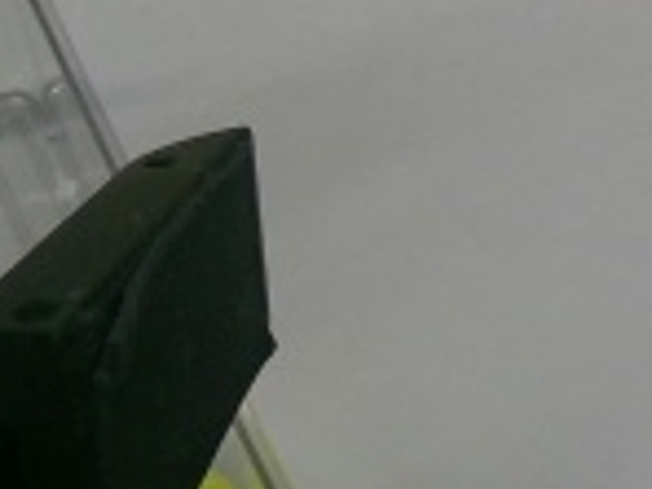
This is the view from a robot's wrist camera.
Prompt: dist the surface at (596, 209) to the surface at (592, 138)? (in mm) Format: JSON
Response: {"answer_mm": 22}

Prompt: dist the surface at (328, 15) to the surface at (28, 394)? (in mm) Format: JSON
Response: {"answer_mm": 218}

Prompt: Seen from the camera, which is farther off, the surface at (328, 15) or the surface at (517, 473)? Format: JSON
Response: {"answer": "surface at (328, 15)"}

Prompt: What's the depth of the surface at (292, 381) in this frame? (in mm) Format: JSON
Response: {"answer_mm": 242}

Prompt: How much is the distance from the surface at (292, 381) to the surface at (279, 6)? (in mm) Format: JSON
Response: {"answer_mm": 107}

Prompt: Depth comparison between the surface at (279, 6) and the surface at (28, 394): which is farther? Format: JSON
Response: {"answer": "surface at (279, 6)"}

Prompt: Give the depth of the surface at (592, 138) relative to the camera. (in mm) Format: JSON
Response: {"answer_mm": 269}

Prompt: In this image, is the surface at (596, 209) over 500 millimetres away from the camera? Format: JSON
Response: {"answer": false}

